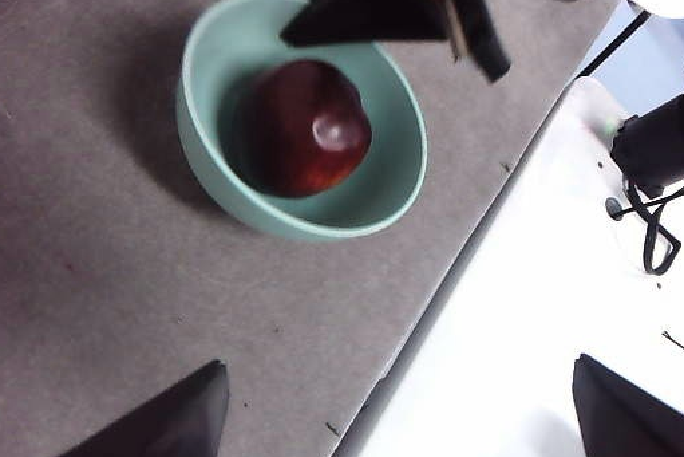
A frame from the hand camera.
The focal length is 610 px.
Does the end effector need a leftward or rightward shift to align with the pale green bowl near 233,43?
Left
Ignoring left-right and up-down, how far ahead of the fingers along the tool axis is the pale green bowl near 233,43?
20.5cm
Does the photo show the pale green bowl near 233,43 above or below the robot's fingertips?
Above
